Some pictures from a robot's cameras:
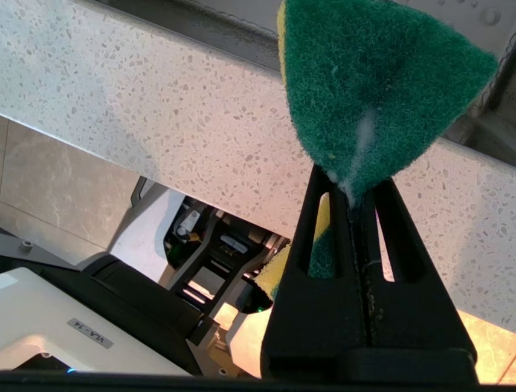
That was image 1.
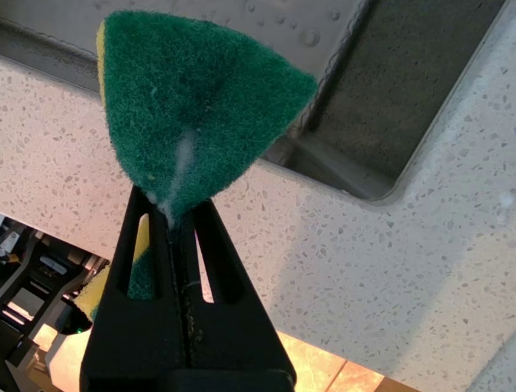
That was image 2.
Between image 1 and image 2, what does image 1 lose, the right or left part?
Right

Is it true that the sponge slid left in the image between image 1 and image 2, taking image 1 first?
Yes

